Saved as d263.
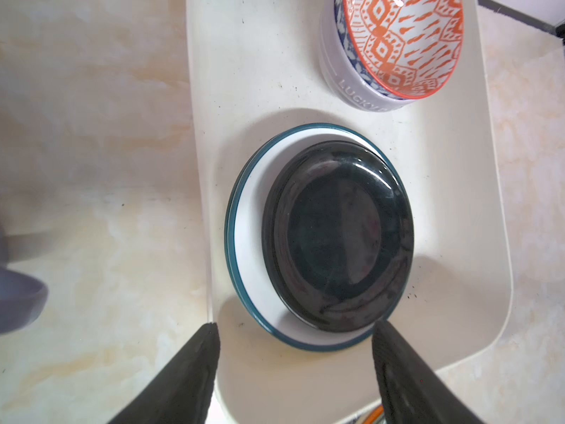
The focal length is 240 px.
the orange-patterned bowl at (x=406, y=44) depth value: 223 mm
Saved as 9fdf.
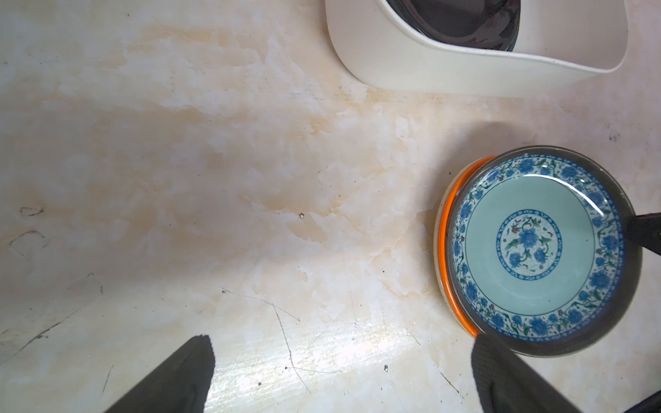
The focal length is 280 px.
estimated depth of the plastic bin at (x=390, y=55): 169 mm
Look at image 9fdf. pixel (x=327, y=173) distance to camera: 207 mm
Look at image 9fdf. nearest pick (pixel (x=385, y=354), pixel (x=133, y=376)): pixel (x=133, y=376)
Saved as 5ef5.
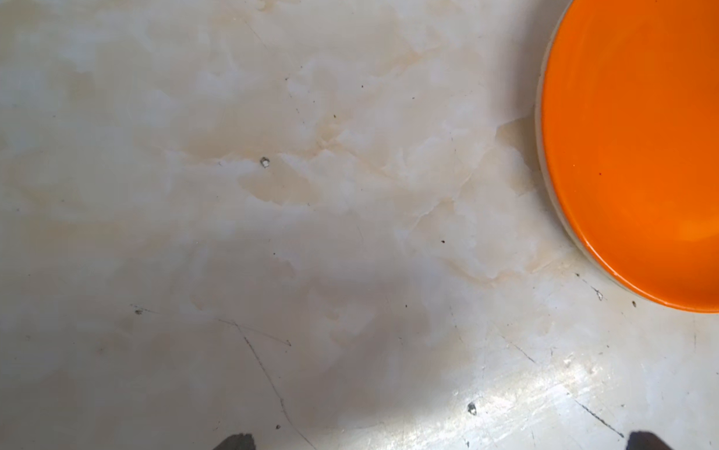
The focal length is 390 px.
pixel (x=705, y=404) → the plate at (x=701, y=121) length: 129 mm
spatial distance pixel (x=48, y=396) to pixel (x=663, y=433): 247 mm
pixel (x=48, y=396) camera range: 154 mm
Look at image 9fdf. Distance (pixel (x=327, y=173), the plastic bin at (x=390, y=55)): 85 mm
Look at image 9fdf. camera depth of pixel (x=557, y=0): 267 mm
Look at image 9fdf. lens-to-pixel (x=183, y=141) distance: 176 mm
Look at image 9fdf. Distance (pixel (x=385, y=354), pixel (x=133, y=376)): 161 mm
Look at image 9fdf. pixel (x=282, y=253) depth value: 193 mm
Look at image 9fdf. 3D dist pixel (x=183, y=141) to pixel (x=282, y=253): 92 mm
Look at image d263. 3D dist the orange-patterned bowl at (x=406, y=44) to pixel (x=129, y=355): 343 mm
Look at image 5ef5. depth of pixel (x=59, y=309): 156 mm
